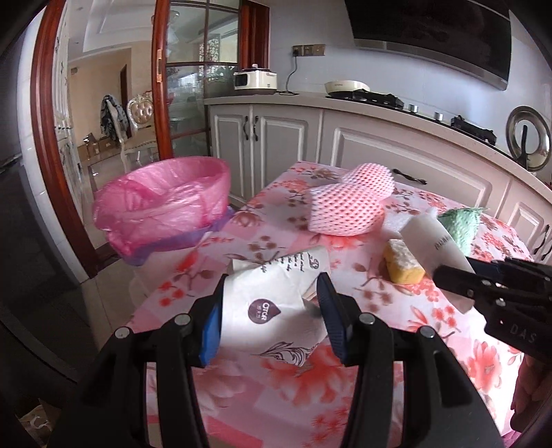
Q: From where this photo was taken, how far away is the table seen at <345, 379>? Report lengths in inches. Answer in JSON.
A: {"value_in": 5.9}
Q: Let me know whether the crumpled white paper bag seen at <273, 303> is farther from the camera than 1.8 inches. Answer in JSON.
A: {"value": true}
Q: distance from the crumpled white paper bag seen at <273, 303> to the table seen at <345, 379>? Report lengths in inches. Answer in JSON.
A: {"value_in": 5.2}
Q: which one is more distant the point at <272, 279> or the point at <95, 272>
Answer in JSON.
A: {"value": "point at <95, 272>"}
Q: Is the point at <345, 73> or is the point at <100, 156> the farther one from the camera? Answer in JSON.
A: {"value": "point at <100, 156>"}
Q: Is the point at <416, 315> out past 20 inches from the camera? Answer in JSON.
A: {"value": false}
Q: I want to know how far the point at <168, 276> is from the camera. Report lengths in inches. Answer in JSON.
A: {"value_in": 9.8}
